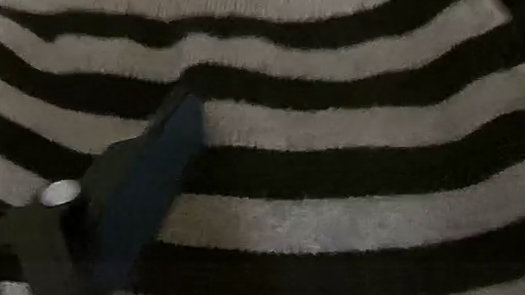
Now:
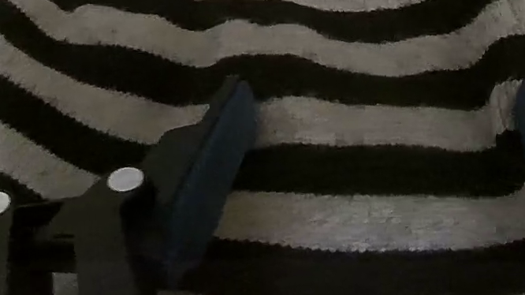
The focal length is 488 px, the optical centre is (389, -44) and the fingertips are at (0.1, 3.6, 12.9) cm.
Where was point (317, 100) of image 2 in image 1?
[270, 108]
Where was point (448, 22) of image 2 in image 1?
[405, 24]
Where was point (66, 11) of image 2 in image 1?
[46, 42]
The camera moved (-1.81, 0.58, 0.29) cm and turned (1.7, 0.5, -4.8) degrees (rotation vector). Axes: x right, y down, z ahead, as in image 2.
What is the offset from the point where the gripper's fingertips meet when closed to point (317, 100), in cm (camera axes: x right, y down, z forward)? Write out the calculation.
Same point in image 1: (270, 108)
Lens distortion: noticeable, but triangulation still works here
Corrected for the turn = (270, 108) rotated by (-1.7, -0.5, 4.8) degrees = (251, 114)
Parallax in x = 251 − 317 = -66 px
Pixels from centre = 251 − 389 = -138 px
Depth = (focal length × move right − pixels from centre × move ahead) ÷ parallax = (488 × (-1.81) − (-138) × 0.29) ÷ (-66) = (-883.28 − (-40.02)) ÷ (-66) = -843.26 ÷ (-66) = 12.8 cm
Right of the camera ≈ -2.0 cm
Down from the camera ≈ 3.9 cm
From the fingertips = (right, down, depth) − fingertips = (-2.0, 3.9, 12.8) − (0.1, 3.6, 12.9) = (-2.1, 0.3, -0.1) cm
Would closing now pinch that exact spot? maybe
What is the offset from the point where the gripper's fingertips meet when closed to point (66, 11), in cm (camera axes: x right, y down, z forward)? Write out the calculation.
Same point in image 1: (46, 42)
Lens distortion: too large to triangulate
Estimated depth ≈ 13.8 cm
Right of the camera ≈ -11.0 cm
Down from the camera ≈ 1.9 cm
From the fingertips = (right, down, depth) − fingertips = (-11.0, 1.9, 13.8) − (0.1, 3.6, 12.9) = (-11.1, -1.7, 0.9) cm
Would closing now pinch that exact spot? no
